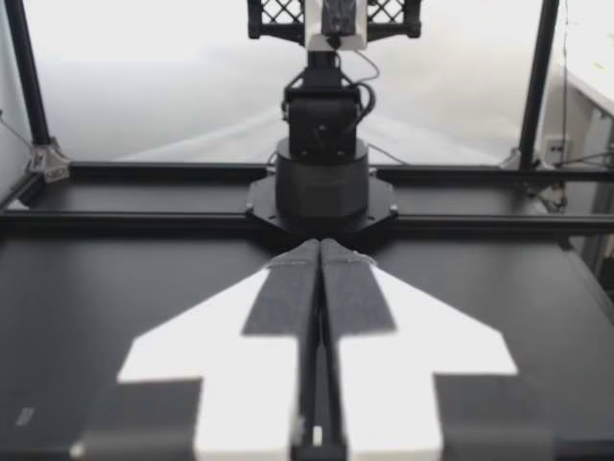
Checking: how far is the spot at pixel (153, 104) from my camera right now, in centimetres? 90.6
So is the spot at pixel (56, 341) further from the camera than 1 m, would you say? No.
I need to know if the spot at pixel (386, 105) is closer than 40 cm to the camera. No.
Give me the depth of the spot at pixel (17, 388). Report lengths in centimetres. 50.5
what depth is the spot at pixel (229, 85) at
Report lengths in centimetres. 89.8
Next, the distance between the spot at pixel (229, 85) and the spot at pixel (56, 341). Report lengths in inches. 18.6
